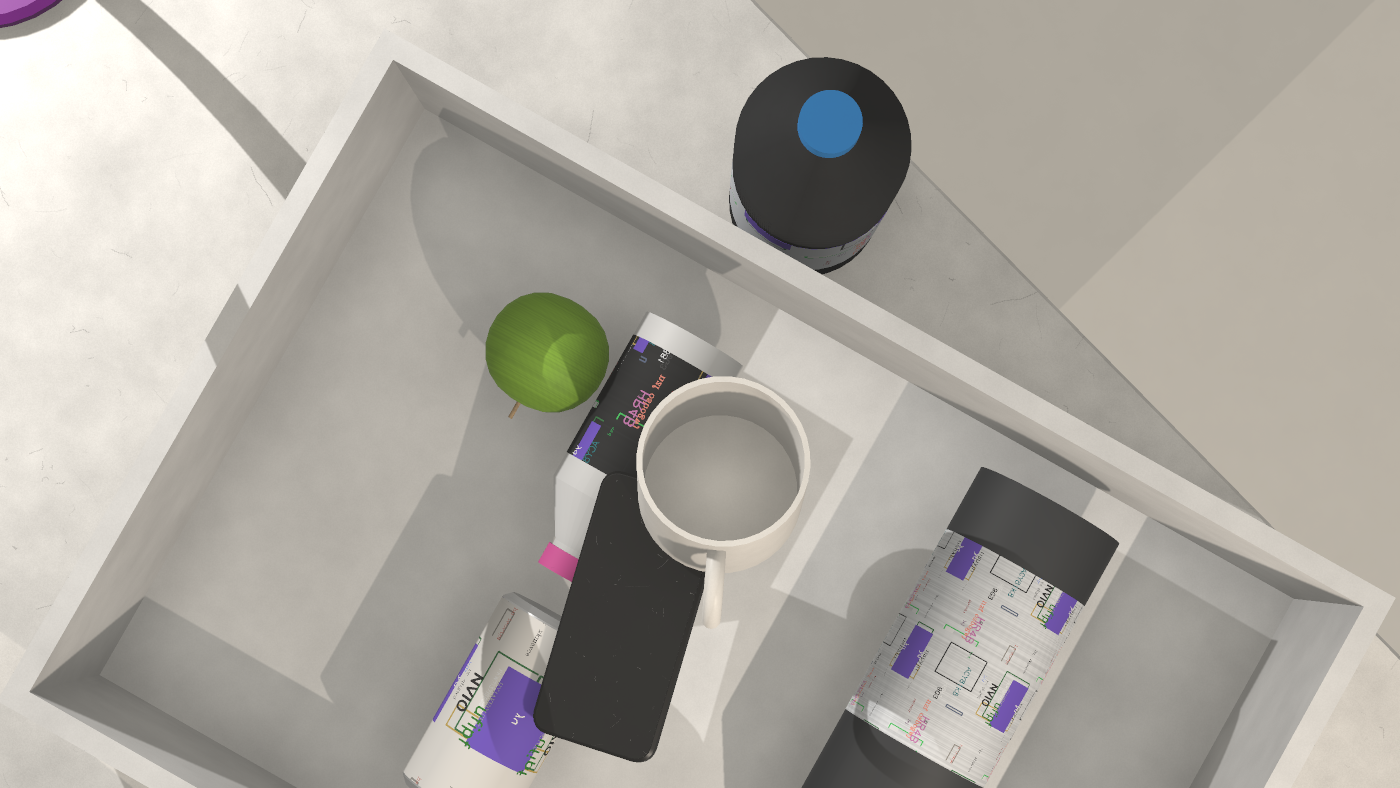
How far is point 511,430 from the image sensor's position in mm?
1592

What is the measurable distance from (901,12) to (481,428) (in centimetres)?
108.1

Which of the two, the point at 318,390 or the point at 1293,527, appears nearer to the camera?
the point at 318,390

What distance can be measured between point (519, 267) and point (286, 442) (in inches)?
6.61

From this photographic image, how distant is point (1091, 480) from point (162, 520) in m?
0.520

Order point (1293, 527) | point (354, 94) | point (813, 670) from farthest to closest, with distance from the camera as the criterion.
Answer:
point (1293, 527) > point (813, 670) > point (354, 94)

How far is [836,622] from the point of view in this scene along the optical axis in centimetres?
158.6

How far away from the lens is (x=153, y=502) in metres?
1.461

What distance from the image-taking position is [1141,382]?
2.540 metres

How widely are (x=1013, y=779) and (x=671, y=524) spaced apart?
30.1cm

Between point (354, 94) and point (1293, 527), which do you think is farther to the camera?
point (1293, 527)

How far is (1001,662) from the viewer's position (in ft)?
4.921

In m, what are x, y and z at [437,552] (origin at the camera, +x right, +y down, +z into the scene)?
(-0.151, 0.091, 1.588)

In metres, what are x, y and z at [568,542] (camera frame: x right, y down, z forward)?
(-0.074, 0.083, 1.543)

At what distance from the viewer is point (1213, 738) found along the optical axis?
1583 millimetres

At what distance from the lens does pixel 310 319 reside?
1.595 meters

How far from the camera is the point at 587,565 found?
151.4cm
